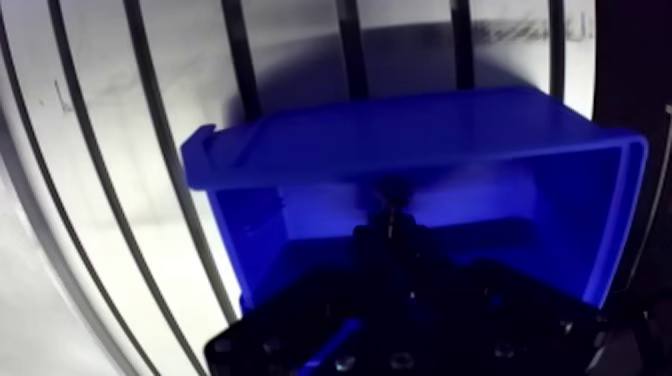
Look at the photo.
Operator: Let me know the depth of the surface at (22, 65). (Unit: cm) No need to be exact.
Robot: 17 centimeters
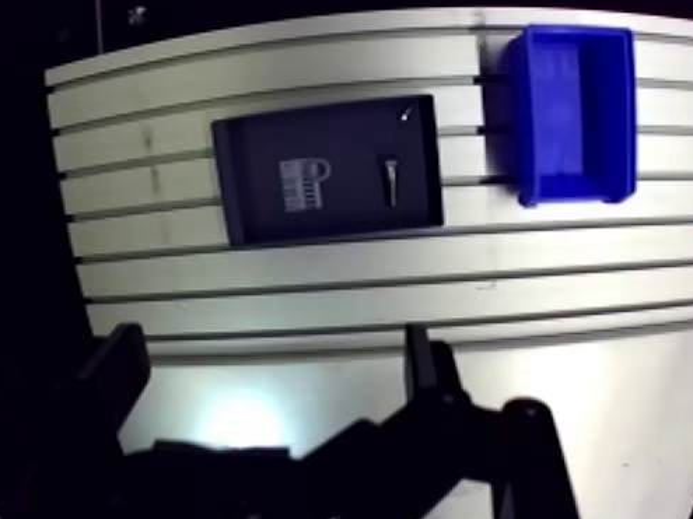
Operator: Let me know the depth of the surface at (234, 406). (Unit: cm) No need to be exact.
Robot: 60 centimeters
